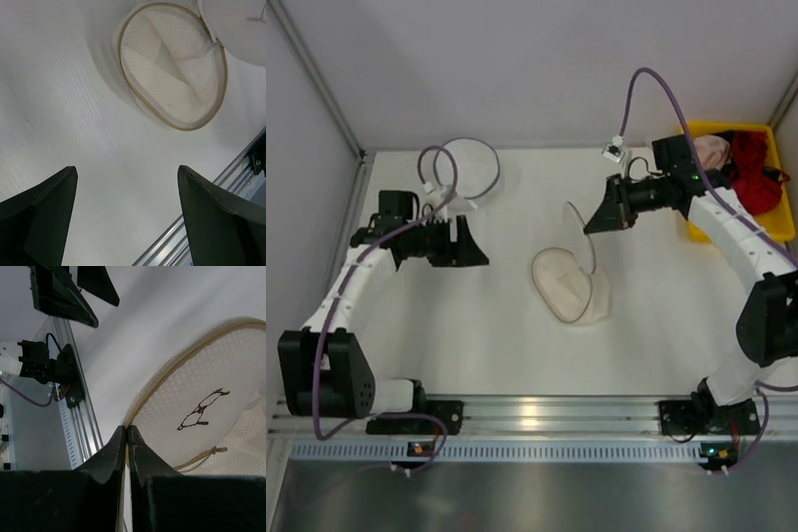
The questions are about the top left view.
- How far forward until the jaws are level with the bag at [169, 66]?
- 9.3 inches from the fingertips.
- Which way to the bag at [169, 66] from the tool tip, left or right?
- It's right for the bag at [169, 66].
